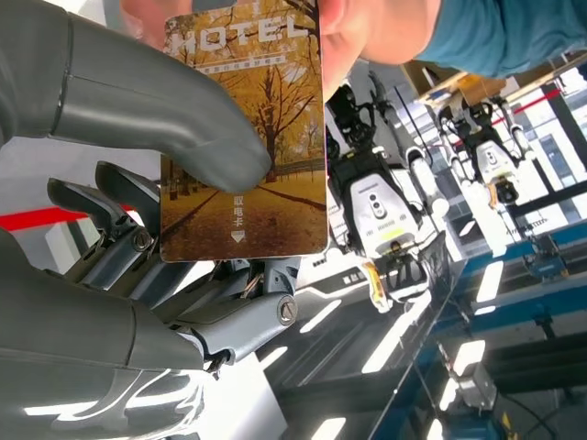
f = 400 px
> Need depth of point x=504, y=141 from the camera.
163.4 in
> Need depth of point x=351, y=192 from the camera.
81.3 in
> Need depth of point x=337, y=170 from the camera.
83.1 in
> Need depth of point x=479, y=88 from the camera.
92.0 in
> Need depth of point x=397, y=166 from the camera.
87.3 in
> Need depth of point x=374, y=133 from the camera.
88.0 in
